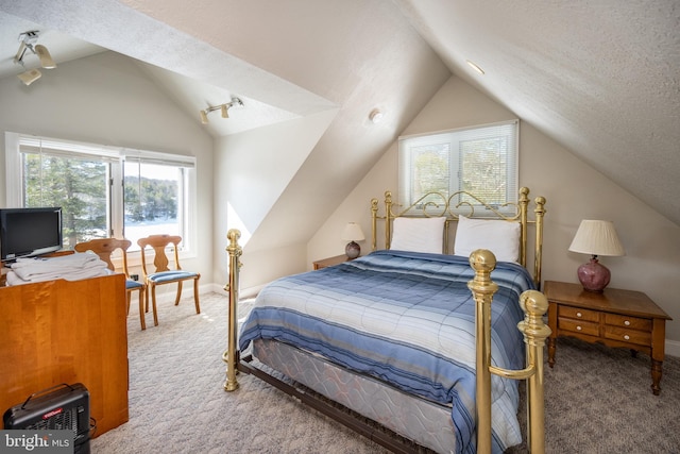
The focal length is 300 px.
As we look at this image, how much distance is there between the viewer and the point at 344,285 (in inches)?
85.0

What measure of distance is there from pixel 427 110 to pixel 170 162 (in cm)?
329

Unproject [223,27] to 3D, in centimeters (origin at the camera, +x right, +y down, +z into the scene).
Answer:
(-67, -115, 174)

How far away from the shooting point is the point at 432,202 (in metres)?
3.76

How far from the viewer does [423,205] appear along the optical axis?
3846 millimetres

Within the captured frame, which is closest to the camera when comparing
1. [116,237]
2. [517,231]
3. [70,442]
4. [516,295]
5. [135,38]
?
[70,442]

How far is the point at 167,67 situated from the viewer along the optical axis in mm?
2062

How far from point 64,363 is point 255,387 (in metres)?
1.09

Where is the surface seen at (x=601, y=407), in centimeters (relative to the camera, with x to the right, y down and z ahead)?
(164, 113, 190)

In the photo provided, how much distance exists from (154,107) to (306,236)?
2.62 meters

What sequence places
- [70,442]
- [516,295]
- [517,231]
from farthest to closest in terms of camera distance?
[517,231] → [516,295] → [70,442]

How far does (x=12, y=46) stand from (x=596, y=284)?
15.8ft

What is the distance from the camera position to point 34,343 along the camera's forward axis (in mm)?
1504

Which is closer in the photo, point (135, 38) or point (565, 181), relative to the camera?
point (135, 38)

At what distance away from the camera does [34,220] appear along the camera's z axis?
1.96 m

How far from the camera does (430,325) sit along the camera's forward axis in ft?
4.81

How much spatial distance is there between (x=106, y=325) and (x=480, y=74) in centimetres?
333

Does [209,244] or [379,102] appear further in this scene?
[209,244]

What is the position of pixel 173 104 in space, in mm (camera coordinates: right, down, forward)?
(-2111, -1551, 3836)

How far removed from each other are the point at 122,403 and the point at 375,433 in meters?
1.50

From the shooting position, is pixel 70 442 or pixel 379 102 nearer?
pixel 70 442

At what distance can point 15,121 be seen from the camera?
270 cm

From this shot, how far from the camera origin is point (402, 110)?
3.51m
